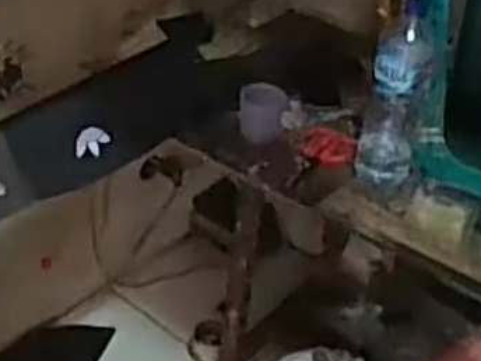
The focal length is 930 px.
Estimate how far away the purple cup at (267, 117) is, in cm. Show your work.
Edge pixels: (263, 82), (263, 144)
Actual size ~ 10.1 cm
Apparent size = 144 - 82 = 62 px
Depth = focal length * actual size / apparent size = 930 * 10.1 / 62 = 151.5 cm
